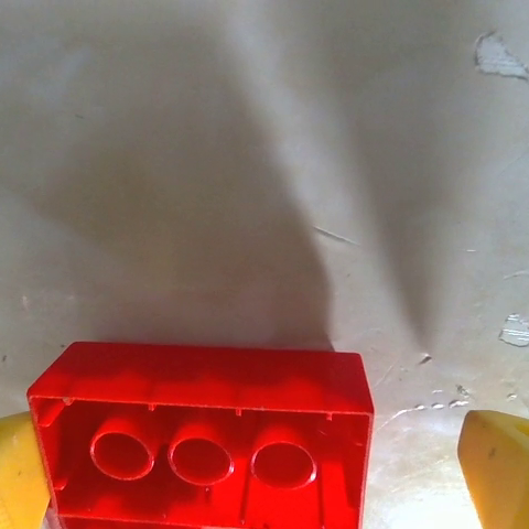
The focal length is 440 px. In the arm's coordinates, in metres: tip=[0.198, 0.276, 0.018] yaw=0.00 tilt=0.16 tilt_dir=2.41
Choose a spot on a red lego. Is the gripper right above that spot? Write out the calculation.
Red lego: pixel (161, 435)
Where the gripper would land: (261, 433)
Error right in the image ≈ -0.020 m
Error up in the image ≈ 0.004 m
Image right, in the arm's axes = (cos(yaw), sin(yaw)) = (cos(0.00), sin(0.00)) = (1.000, 0.000)
Image up, in the arm's axes = (-sin(yaw), cos(yaw)) = (0.000, 1.000)
Move = error right × image right + error up × image up = -0.020 × (1.000, 0.000) + 0.004 × (0.000, 1.000) = (-0.020, 0.004) m
Goal = tip + move = (0.198, 0.276) + (-0.020, 0.004) = (0.178, 0.280) m
Length of the move = √((-0.020)² + 0.004²) = 0.02040 m
Lined up (within 0.02 m)? 0.02040 ≥ 0.02, so no
